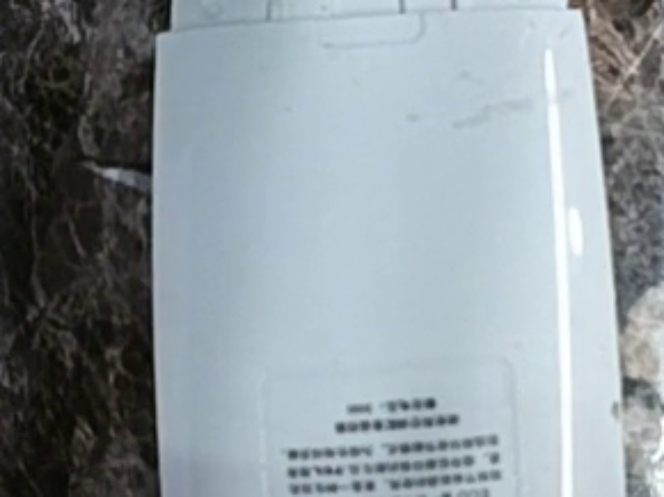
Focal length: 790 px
In this image, the depth of the surface at <76, 243> is roughly 111 millimetres.
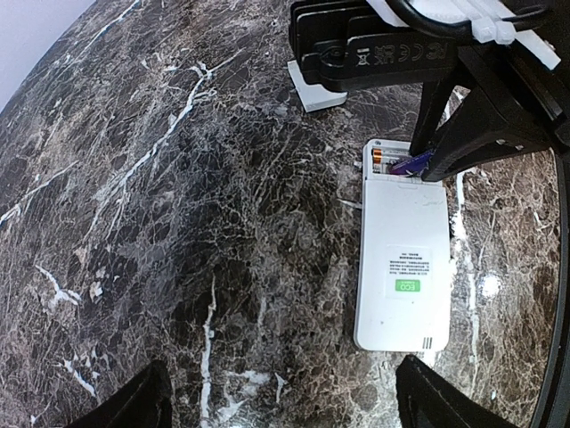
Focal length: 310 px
In this image, the depth of the surface at <321, 74> is roughly 83 millimetres.
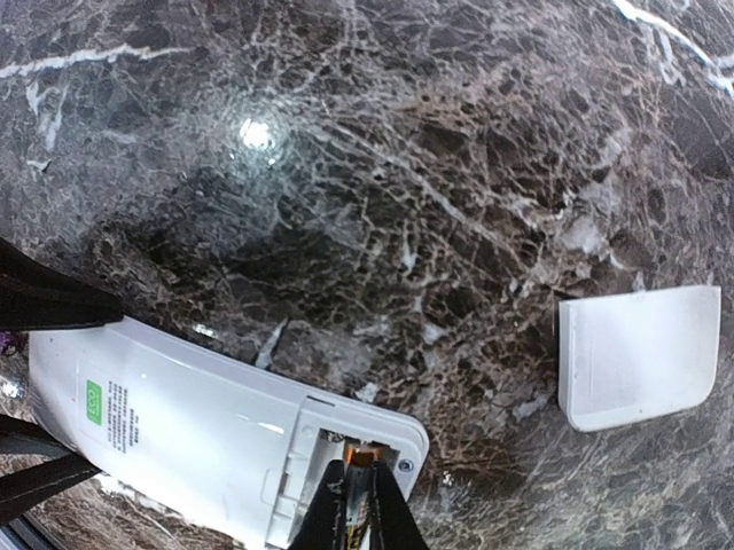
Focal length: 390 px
In this image, the depth of the surface at <627, 275> is roughly 96 millimetres.
